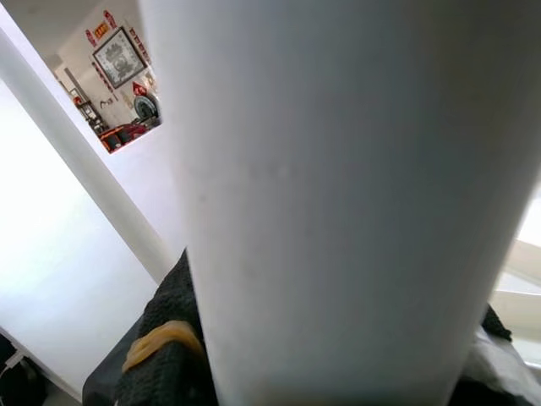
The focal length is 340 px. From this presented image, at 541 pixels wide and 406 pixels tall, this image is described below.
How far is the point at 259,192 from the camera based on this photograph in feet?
0.153

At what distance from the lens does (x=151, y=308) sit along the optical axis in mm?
68

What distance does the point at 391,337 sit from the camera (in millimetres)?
54

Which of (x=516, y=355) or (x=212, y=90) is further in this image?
(x=516, y=355)

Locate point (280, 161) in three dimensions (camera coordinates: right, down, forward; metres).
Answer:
(0.001, -0.005, 0.044)

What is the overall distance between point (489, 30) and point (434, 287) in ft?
0.112

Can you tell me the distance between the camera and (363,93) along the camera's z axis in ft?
0.129

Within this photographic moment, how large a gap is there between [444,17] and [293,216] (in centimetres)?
2.8

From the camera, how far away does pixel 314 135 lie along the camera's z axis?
0.042 m

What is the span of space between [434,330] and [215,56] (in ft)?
0.174

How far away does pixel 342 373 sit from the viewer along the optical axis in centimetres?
5.7

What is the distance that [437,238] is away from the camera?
46mm

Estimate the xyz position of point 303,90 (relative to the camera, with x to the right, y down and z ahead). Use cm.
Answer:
(0.3, -1.3, 4.0)

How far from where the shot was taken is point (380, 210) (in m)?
0.044

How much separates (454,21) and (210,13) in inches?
1.08

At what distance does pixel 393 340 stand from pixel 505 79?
1.58 inches

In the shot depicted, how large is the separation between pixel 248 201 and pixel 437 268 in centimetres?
2.9

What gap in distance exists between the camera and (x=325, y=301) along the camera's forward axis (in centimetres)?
5.1

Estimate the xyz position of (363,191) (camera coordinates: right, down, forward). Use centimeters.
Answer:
(1.1, -0.1, 4.3)
